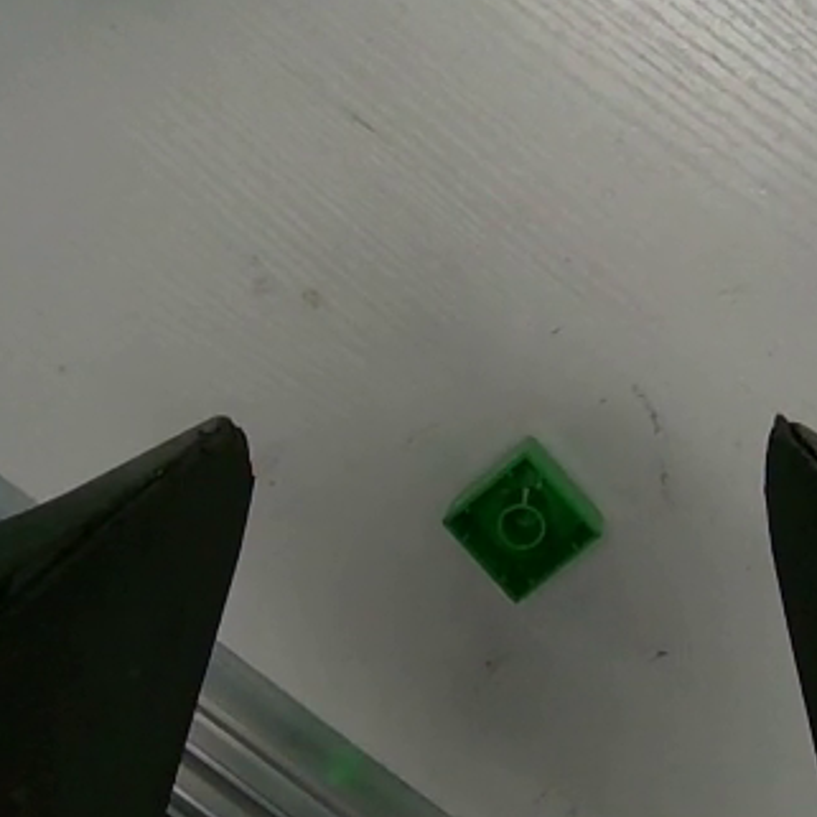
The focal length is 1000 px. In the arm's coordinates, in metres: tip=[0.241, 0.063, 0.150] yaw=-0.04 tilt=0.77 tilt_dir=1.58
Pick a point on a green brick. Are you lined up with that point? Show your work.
Green brick: pixel (523, 520)
Where the gripper would land, going straight down: (551, 332)
Offset right in the picture ≈ -0.007 m
Offset up in the picture ≈ -0.051 m
Picture right, in the arm's axes = (cos(yaw), sin(yaw)) = (cos(-0.04), sin(-0.04)) = (0.999, -0.040)
Picture up, in the arm's axes = (-sin(yaw), cos(yaw)) = (0.040, 0.999)
Move = offset right * picture right + offset up * picture up = -0.007 * (0.999, -0.040) + (-0.051) * (0.040, 0.999) = (-0.009, -0.051) m
New position = tip + move = (0.241, 0.063) + (-0.009, -0.051) = (0.232, 0.012) m
Distance to move = sqrt((-0.009)^2 + (-0.051)^2) = 0.052 m
Lined up (within 0.02 m)? 0.052 >= 0.02, so no
